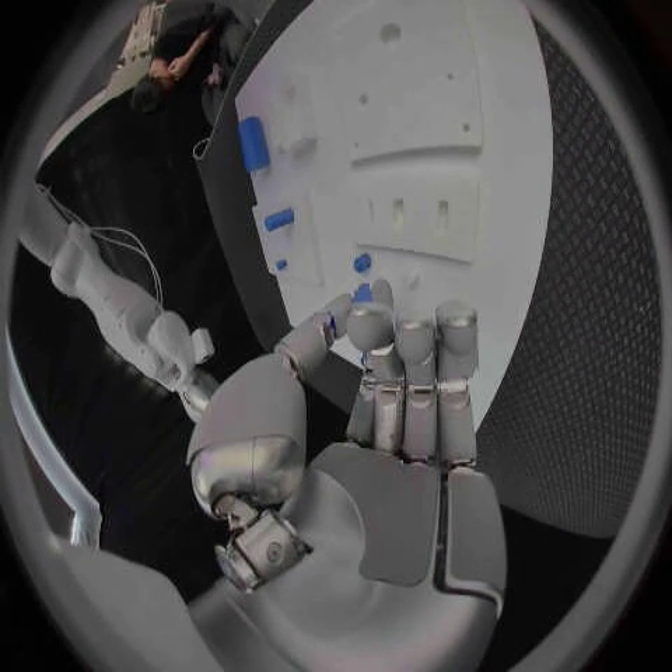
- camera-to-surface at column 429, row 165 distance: 111 mm
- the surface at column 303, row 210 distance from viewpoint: 207 mm
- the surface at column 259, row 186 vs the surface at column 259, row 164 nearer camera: the surface at column 259, row 164
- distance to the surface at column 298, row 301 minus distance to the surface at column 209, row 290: -291 mm
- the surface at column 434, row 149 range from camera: 98 mm
